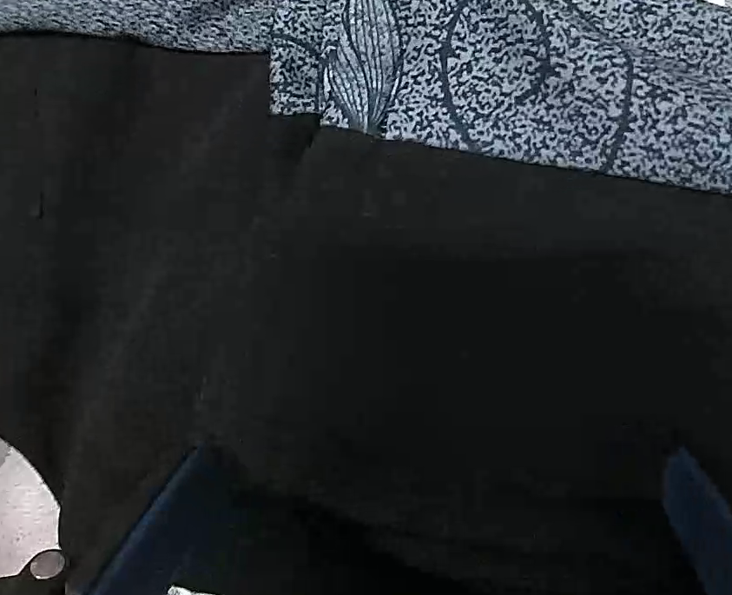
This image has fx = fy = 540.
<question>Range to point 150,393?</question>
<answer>15.0 cm</answer>
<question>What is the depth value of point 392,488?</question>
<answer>11.7 cm</answer>
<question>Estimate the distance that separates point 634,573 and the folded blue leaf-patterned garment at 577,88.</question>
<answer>11.8 cm</answer>
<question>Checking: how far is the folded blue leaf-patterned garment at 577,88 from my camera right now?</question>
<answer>11.9 cm</answer>
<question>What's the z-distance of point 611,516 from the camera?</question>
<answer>10.2 cm</answer>
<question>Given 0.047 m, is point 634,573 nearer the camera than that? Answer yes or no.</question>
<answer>No</answer>
